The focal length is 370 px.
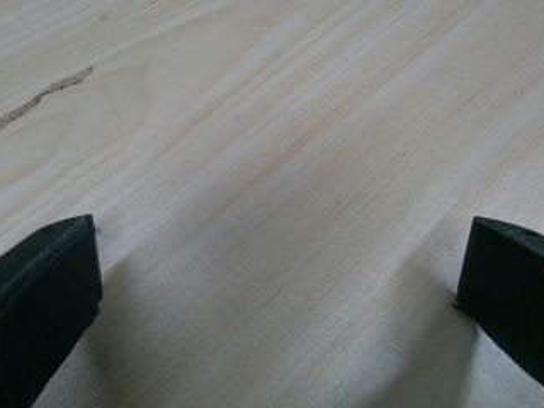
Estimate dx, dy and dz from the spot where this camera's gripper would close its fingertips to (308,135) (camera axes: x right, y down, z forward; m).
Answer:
(0.011, -0.031, 0.014)

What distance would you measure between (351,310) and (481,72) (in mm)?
106

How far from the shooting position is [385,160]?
4.90 inches

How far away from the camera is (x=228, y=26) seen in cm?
14.9

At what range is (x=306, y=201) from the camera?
0.383 ft

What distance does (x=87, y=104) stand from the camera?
12.8 centimetres

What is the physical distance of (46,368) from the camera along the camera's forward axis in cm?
6.3

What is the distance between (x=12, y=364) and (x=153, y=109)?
95 mm

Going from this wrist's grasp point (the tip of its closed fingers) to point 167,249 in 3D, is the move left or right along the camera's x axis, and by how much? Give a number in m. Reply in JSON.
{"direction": "left", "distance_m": 0.033}

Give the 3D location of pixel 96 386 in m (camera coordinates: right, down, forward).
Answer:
(-0.045, 0.047, 0.090)

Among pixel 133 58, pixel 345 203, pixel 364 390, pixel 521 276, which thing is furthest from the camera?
pixel 133 58

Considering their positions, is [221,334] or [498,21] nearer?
[221,334]

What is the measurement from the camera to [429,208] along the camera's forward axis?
4.64 inches

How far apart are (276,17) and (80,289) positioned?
0.425ft

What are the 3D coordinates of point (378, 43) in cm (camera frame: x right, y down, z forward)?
(4.2, -6.4, 14.9)

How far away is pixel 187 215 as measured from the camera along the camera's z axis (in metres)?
0.112

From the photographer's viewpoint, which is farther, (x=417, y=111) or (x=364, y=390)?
(x=417, y=111)

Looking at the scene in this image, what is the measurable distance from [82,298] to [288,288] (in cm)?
5.4

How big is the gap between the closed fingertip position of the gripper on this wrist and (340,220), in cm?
1.9

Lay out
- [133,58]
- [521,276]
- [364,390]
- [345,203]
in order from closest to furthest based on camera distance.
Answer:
1. [521,276]
2. [364,390]
3. [345,203]
4. [133,58]

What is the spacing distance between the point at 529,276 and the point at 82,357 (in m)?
0.103

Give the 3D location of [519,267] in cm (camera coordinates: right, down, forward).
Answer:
(4.7, 1.2, 7.3)

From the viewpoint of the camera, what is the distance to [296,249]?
11.0cm

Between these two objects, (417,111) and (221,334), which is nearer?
(221,334)

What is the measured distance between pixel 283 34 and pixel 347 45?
0.026 metres

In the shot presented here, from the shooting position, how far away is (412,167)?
4.88 inches

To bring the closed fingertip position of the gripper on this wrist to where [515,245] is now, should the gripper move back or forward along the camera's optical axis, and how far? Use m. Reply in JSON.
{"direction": "back", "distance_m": 0.041}
